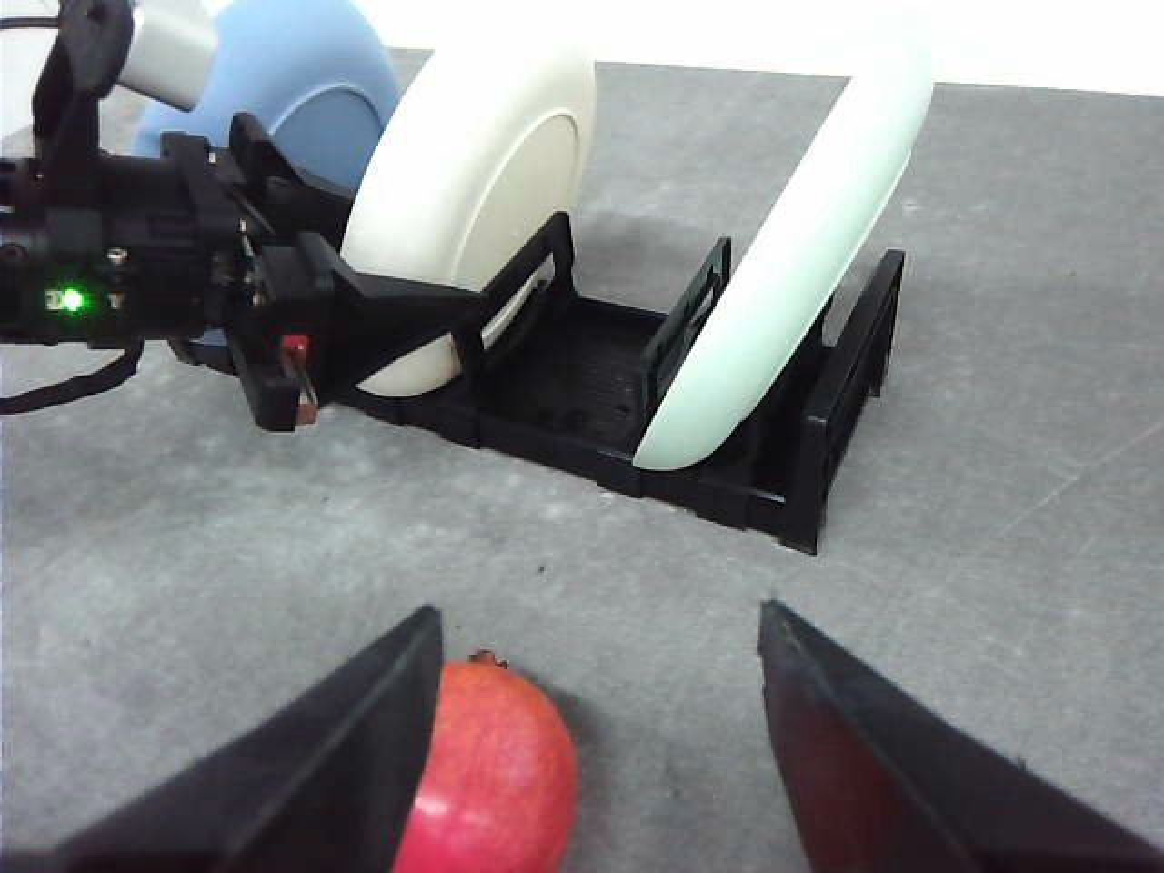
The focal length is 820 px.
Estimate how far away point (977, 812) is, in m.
0.072
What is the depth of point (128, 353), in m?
0.380
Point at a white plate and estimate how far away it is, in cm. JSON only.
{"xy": [830, 204], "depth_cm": 24.2}
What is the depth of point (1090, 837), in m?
0.068
